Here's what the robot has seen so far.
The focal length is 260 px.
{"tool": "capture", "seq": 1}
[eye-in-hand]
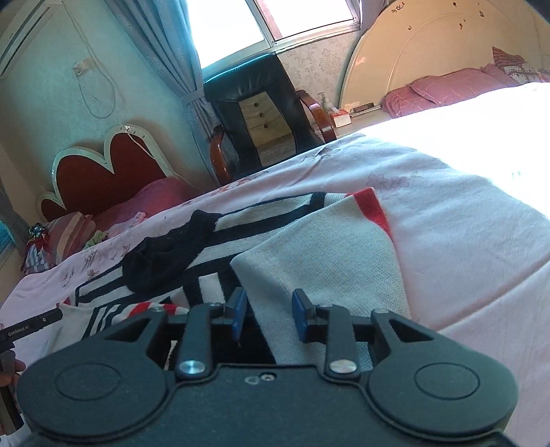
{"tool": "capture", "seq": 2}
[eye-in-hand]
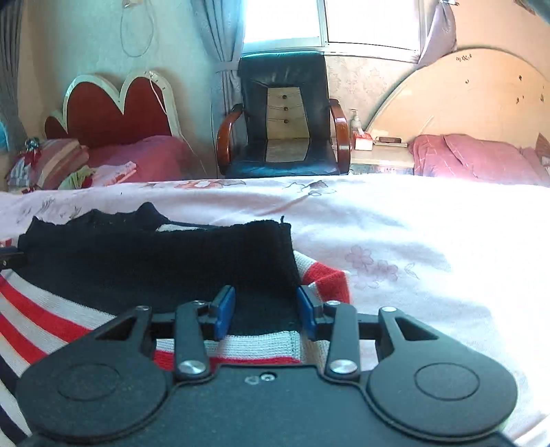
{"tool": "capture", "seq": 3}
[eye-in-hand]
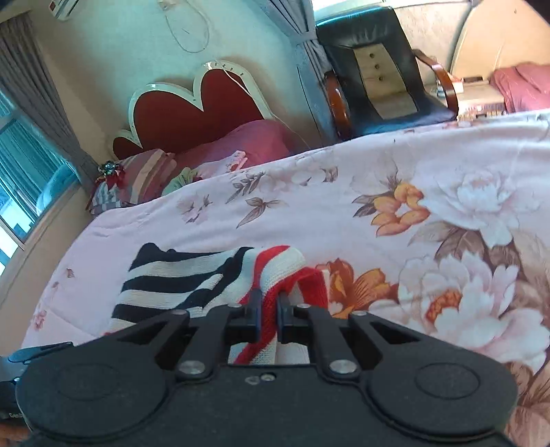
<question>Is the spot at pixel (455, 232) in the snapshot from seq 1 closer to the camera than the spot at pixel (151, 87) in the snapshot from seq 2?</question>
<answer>yep</answer>
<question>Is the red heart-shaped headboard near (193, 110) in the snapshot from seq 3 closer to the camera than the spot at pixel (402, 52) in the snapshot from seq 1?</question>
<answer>nope</answer>
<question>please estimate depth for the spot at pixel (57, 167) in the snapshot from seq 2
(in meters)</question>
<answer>1.20 m</answer>
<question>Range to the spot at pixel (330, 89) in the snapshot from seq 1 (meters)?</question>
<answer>1.36 m</answer>
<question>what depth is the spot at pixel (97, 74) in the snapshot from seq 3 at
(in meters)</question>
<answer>1.43 m</answer>
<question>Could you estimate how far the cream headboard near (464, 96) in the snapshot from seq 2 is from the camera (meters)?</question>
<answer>1.01 m</answer>
